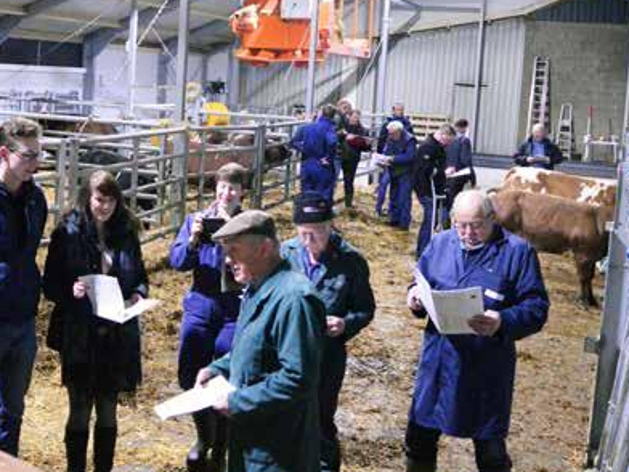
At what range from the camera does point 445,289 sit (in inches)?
177

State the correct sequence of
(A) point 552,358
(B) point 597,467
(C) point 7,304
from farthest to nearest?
(A) point 552,358 → (B) point 597,467 → (C) point 7,304

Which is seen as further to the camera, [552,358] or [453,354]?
[552,358]

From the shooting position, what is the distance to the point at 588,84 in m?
30.1

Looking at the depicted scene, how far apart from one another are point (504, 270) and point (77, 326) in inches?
71.6

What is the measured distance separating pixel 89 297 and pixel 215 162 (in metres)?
9.36

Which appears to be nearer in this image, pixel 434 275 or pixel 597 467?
pixel 434 275

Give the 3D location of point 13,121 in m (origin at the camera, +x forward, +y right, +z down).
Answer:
(4.19, -1.22, -0.47)

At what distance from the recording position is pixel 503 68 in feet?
103

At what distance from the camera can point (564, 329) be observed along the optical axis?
30.2 feet

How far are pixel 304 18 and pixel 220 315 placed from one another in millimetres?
14721

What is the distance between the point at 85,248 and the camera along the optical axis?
15.0ft

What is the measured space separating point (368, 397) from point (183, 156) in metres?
5.08

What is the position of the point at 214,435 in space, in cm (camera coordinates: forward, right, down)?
(509, -48, 96)

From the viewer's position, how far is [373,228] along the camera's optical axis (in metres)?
13.9

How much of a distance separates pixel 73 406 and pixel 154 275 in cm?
481

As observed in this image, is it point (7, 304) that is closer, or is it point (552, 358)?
point (7, 304)

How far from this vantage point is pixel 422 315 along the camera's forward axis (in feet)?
15.6

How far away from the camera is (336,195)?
16787 mm

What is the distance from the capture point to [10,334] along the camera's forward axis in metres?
4.33

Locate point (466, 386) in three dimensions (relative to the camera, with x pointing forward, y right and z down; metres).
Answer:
(4.42, 0.62, 0.61)

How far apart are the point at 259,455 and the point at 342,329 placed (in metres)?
1.22

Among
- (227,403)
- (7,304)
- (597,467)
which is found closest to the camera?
(227,403)
